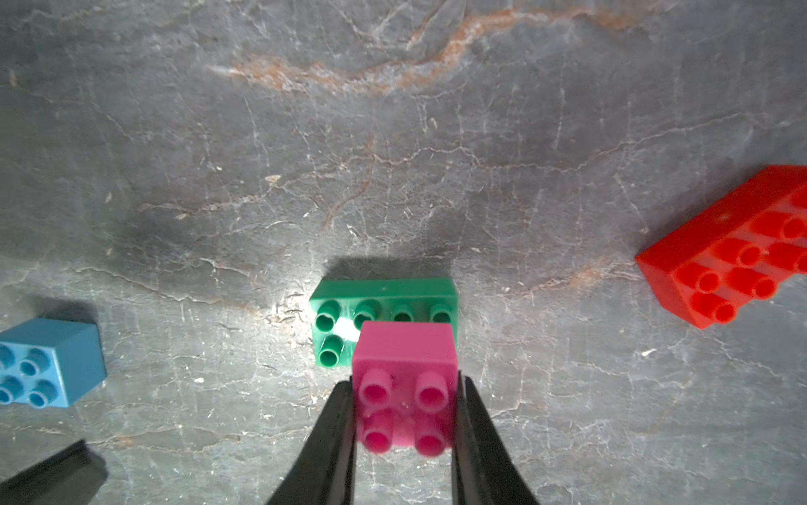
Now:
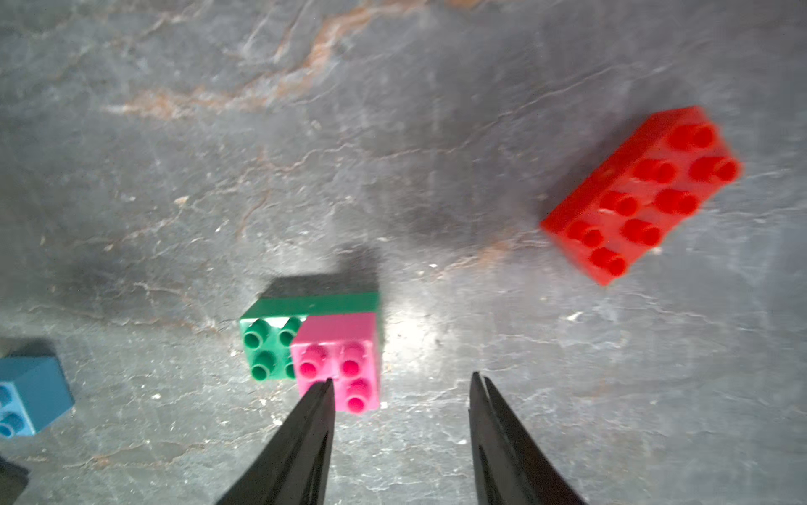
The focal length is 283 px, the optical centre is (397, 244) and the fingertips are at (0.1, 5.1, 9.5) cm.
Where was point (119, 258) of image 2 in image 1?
[190, 229]
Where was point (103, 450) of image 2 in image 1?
[127, 429]
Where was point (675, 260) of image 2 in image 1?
[757, 311]
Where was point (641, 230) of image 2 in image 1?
[756, 281]
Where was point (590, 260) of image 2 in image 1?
[689, 302]
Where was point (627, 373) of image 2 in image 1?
[686, 414]
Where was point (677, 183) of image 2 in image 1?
[802, 240]
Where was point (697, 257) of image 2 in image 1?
[778, 311]
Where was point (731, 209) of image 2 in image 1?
out of view
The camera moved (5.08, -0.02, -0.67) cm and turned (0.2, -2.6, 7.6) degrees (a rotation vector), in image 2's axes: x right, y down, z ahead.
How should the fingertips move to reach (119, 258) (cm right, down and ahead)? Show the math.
Same point in image 1: (190, 229)
Lens distortion: small
With the camera's turn undone = (190, 229) rotated by (-0.2, 2.6, -7.6) degrees = (209, 256)
Disparity in x = 209 − 119 = 90 px
Pixels from centre = 209 − 397 = -188 px
Depth = (focal length × move right − pixels from centre × move ahead) ÷ disparity = (283 × 5.08 − (-188) × (-0.67)) ÷ 90 = (1437.64 − 125.96) ÷ 90 = 1311.68 ÷ 90 = 14.6 cm
Right of the camera = (x − centre x) × depth ÷ focal length = (119 − 397) × 14.6 ÷ 283 = -14.3 cm
Down from the camera = (y − centre y) × depth ÷ focal length = (258 − 244) × 14.6 ÷ 283 = 0.7 cm
Offset = (right, down, depth) − fingertips = (-14.3, 0.7, 14.6) − (0.1, 5.1, 9.5) = (-14.4, -4.4, 5.1) cm
Is that point where the fingertips would close? no
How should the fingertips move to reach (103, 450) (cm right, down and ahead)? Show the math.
Same point in image 1: (127, 429)
Lens distortion: small
With the camera's turn undone = (127, 429) rotated by (-0.2, 2.6, -7.6) degrees = (175, 455)
Disparity in x = 175 − 103 = 72 px
Pixels from centre = 175 − 397 = -222 px
Depth = (focal length × move right − pixels from centre × move ahead) ÷ disparity = (283 × 5.08 − (-222) × (-0.67)) ÷ 72 = (1437.64 − 148.74) ÷ 72 = 1288.9 ÷ 72 = 17.9 cm
Right of the camera ≈ -18.7 cm
Down from the camera ≈ 12.2 cm
Offset = (right, down, depth) − fingertips = (-18.7, 12.2, 17.9) − (0.1, 5.1, 9.5) = (-18.8, 7.1, 8.4) cm
Is that point where the fingertips would close? no
